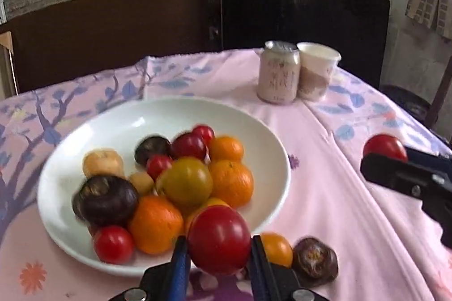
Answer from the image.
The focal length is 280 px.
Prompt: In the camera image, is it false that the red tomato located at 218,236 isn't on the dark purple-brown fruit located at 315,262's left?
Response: yes

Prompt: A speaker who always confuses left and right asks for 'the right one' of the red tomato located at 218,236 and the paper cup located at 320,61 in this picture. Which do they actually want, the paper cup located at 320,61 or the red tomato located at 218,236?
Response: the red tomato

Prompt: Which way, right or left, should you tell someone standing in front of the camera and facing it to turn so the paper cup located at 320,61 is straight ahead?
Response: left

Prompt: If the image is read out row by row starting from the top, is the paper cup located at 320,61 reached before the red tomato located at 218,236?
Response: yes

